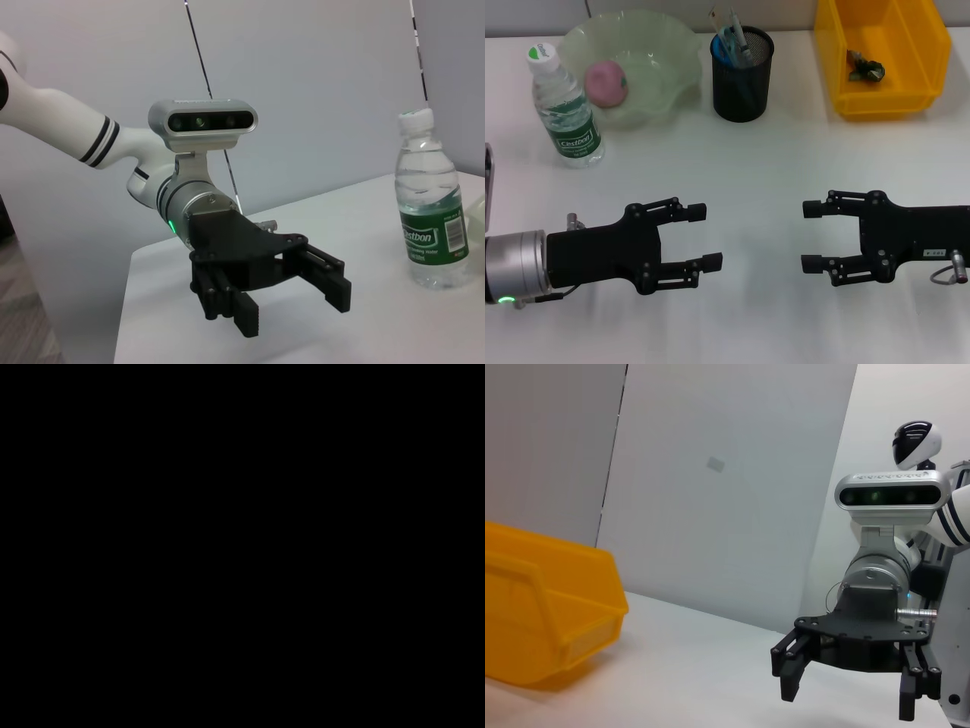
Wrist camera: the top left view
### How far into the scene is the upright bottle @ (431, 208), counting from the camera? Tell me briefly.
It's 442mm away.

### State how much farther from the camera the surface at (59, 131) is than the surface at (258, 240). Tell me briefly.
Around 140mm, I think.

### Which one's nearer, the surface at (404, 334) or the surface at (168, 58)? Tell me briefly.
The surface at (404, 334) is nearer.

